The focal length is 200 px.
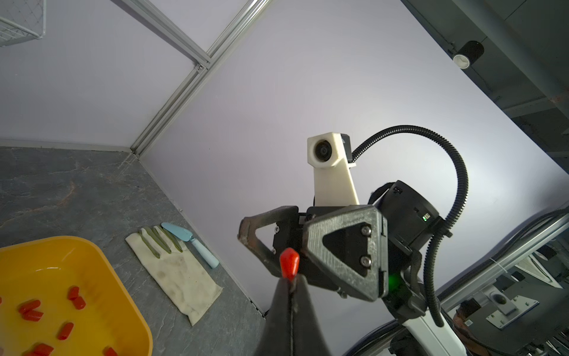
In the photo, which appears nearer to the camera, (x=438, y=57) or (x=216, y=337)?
(x=216, y=337)

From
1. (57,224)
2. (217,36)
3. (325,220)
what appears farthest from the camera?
(217,36)

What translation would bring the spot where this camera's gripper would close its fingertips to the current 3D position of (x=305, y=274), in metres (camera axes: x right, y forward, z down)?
(0.014, 0.062, 0.023)

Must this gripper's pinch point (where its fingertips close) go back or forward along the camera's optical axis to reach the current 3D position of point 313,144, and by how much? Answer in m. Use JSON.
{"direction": "forward", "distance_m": 0.089}

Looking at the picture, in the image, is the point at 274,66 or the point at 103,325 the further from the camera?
the point at 274,66

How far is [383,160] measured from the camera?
626 mm

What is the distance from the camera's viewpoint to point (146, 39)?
499 millimetres

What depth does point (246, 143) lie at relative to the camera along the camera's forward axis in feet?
2.239

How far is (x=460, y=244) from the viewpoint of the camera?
0.607 meters

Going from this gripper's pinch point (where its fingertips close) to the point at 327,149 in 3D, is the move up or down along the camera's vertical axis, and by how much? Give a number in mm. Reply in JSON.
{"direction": "up", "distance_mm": 73}

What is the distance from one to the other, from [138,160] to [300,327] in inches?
31.56

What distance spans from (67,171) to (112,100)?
0.203m

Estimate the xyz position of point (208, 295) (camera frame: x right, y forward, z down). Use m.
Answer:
(-0.211, 0.534, 0.300)

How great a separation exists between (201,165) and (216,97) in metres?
0.224

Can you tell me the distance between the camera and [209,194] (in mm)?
703

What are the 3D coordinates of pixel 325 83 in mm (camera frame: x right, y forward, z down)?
(122, 640, -274)

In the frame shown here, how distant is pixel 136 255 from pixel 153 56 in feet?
1.586

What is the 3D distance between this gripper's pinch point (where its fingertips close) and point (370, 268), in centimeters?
6.0

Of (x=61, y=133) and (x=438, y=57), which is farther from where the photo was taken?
(x=438, y=57)

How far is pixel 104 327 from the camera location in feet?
1.104

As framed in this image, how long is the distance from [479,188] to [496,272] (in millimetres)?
227

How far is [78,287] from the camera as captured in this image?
1.125ft

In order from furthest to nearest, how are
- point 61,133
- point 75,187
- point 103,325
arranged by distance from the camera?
point 61,133, point 75,187, point 103,325

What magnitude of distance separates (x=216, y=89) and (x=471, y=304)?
103.9cm

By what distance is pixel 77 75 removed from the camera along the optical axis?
0.444 meters

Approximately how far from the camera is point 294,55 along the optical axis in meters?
0.647

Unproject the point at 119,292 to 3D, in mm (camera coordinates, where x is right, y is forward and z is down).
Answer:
(-287, 341, 187)
